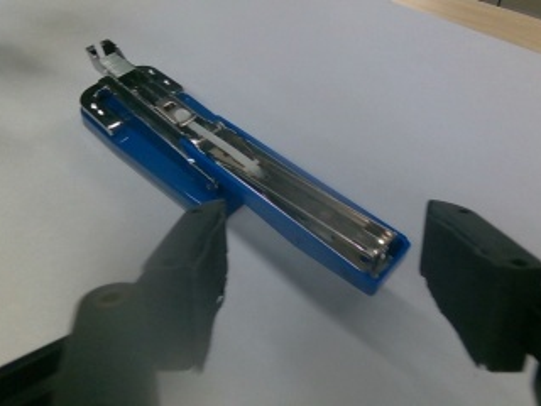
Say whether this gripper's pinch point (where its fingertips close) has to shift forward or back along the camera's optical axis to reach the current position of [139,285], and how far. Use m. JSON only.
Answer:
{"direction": "back", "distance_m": 0.043}

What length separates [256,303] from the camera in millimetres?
158

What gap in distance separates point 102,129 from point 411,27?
9.56 inches

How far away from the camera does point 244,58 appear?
0.275 metres

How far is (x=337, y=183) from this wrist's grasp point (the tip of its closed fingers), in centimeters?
8.7

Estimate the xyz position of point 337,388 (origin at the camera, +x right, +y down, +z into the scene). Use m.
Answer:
(0.025, 0.069, 0.135)

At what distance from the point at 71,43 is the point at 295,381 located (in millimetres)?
306

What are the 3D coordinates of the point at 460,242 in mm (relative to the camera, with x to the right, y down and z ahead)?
(42, 9, 79)

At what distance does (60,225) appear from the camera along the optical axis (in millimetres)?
191

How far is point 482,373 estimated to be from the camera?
0.133m

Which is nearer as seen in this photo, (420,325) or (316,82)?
(420,325)

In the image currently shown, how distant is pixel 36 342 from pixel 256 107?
0.169 m

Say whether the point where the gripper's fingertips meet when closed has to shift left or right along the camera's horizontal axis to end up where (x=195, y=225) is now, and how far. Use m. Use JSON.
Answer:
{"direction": "left", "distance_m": 0.033}

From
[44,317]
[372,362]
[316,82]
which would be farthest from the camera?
[316,82]

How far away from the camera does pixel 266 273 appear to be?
0.546 feet

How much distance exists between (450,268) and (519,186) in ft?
0.449

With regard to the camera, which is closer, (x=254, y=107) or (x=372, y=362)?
(x=372, y=362)

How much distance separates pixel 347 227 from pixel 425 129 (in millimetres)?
116

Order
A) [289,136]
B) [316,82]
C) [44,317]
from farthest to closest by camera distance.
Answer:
[316,82]
[289,136]
[44,317]

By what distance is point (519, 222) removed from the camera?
0.563 feet

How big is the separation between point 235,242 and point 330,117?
103 mm

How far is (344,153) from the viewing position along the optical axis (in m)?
0.209

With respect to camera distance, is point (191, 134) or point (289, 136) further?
point (289, 136)

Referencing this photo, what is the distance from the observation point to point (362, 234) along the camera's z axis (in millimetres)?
132

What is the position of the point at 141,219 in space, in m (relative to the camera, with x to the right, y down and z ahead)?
(-0.065, 0.008, 0.190)

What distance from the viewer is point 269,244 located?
0.175 metres

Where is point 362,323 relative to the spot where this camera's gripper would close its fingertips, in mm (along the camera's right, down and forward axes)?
(22, 43, 37)
